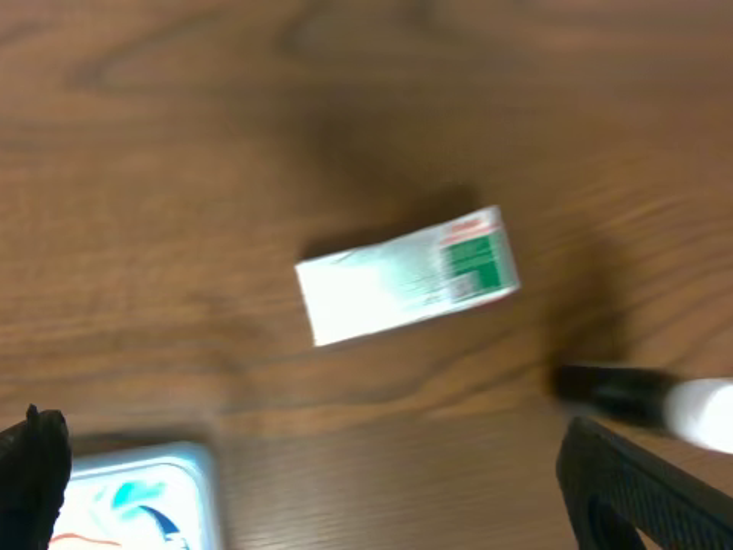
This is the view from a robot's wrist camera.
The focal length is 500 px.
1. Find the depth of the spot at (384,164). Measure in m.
About 0.33 m from the camera.
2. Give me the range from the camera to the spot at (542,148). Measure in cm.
Estimated at 35 cm.
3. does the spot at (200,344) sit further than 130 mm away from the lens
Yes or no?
Yes
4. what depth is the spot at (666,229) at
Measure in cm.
The spot at (666,229) sits about 35 cm away.
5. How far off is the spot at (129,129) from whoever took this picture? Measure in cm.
Estimated at 30 cm.
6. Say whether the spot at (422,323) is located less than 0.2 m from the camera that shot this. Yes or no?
No
